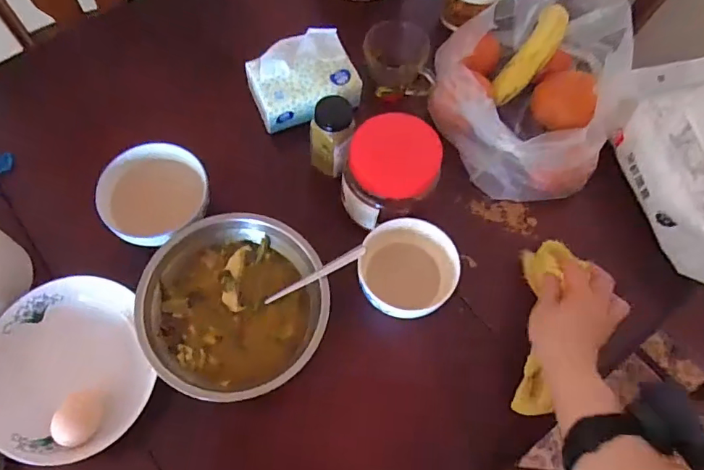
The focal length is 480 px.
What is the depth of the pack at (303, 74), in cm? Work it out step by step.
Endpoints: (253, 99), (350, 60)
True span ~ 13.8 cm
Span in the image = sqrt((350 - 253)**2 + (99 - 60)**2) = 105 px
Depth = focal length * true span / span in the image = 480 * 13.8 / 105 = 63.1 cm
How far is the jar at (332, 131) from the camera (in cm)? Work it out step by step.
Endpoints: (341, 96), (319, 171)
True span ~ 9.2 cm
Span in the image = sqrt((341 - 319)**2 + (171 - 96)**2) = 78 px
Depth = focal length * true span / span in the image = 480 * 9.2 / 78 = 56.6 cm
